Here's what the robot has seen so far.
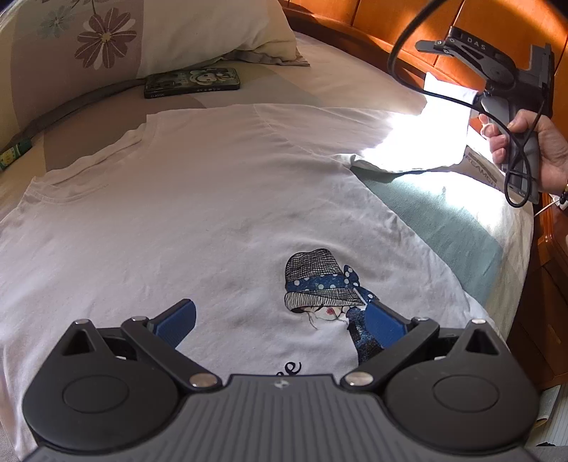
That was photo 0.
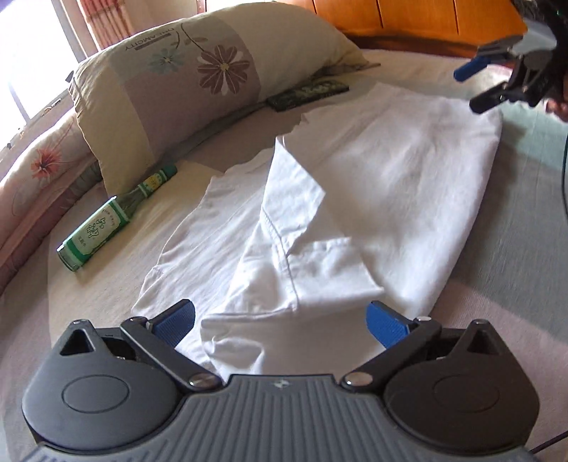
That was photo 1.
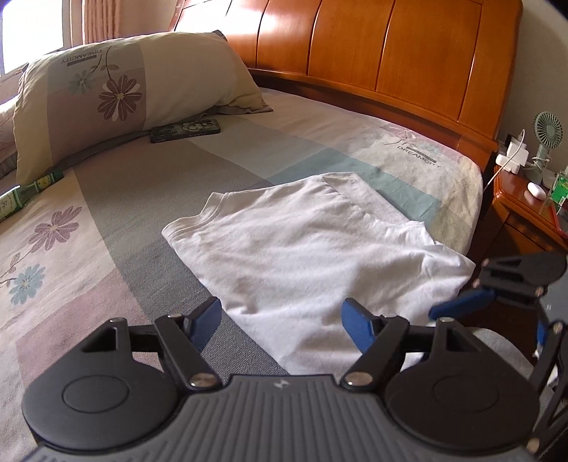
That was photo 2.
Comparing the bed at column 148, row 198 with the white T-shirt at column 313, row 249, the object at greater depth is the bed.
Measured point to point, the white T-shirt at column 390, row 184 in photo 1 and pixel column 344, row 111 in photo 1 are 19.8 cm apart.
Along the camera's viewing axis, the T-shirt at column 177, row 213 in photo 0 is 23.1 cm out.
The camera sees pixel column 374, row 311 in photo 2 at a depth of 22.4 cm.
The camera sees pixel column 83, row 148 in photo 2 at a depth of 43.5 cm.
